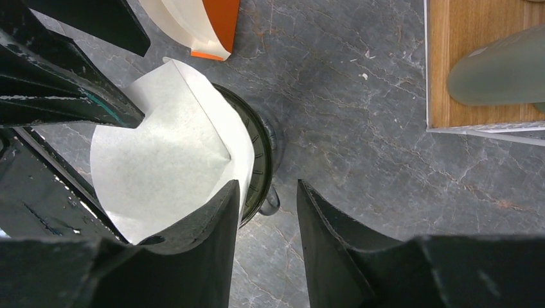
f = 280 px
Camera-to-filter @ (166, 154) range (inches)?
about 6.3 inches

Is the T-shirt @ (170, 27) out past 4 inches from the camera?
not visible

